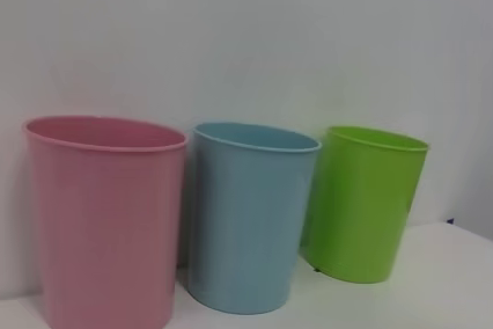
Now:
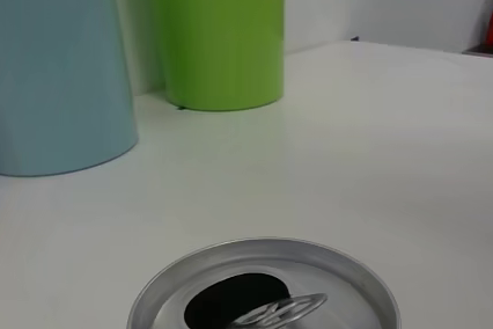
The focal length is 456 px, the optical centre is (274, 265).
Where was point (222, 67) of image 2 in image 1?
[355, 254]
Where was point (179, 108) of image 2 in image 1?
[316, 270]
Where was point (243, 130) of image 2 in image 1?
[362, 304]
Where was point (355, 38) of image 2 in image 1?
[451, 220]
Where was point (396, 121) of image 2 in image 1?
[474, 322]
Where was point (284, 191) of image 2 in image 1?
out of view
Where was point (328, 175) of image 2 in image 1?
out of view
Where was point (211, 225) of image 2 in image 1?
out of view
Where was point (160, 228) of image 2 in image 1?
out of view
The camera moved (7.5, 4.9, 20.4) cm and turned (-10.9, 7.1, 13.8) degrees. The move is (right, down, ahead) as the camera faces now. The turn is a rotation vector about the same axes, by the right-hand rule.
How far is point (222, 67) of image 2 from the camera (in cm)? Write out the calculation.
Same point in image 1: (355, 254)
Lens distortion: small
With the camera's turn undone = (355, 254) rotated by (10.9, -7.1, -13.8) degrees = (284, 155)
Disparity in y = 155 - 67 = 88 px
Pixels from centre = 155 - 265 = -110 px
Depth = (focal length × move down - pixels from centre × move ahead) / disparity = (456 × 4.9 - (-110) × 20.4) / 88 = (2234.4 - (-2244)) / 88 = 4478.4 / 88 = 50.9 cm
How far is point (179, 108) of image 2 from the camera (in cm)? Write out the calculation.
Same point in image 1: (316, 270)
Lens distortion: small
With the camera's turn undone = (316, 270) rotated by (10.9, -7.1, -13.8) degrees = (249, 180)
Disparity in y = 180 - 108 = 72 px
Pixels from centre = 180 - 265 = -85 px
Depth = (focal length × move down - pixels from centre × move ahead) / disparity = (456 × 4.9 - (-85) × 20.4) / 72 = (2234.4 - (-1734)) / 72 = 3968.4 / 72 = 55.1 cm
